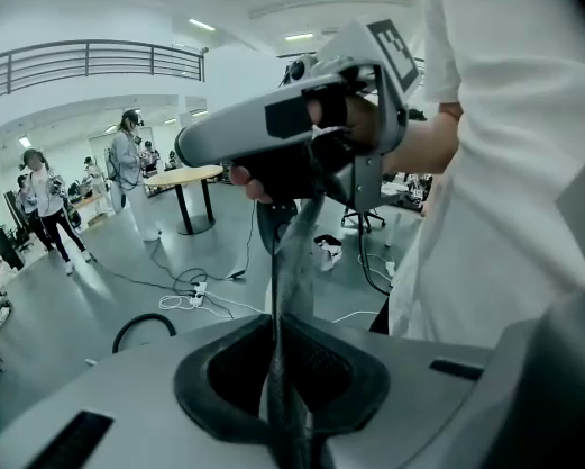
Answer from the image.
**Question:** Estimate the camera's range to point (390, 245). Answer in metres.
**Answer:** 2.076 m

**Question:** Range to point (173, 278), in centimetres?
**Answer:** 135.3 cm

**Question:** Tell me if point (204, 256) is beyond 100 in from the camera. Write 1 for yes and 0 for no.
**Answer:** 0

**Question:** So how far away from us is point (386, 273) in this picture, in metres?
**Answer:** 1.633 m

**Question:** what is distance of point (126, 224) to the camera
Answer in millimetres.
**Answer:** 2120 mm

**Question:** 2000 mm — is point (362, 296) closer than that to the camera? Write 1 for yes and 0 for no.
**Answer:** 1

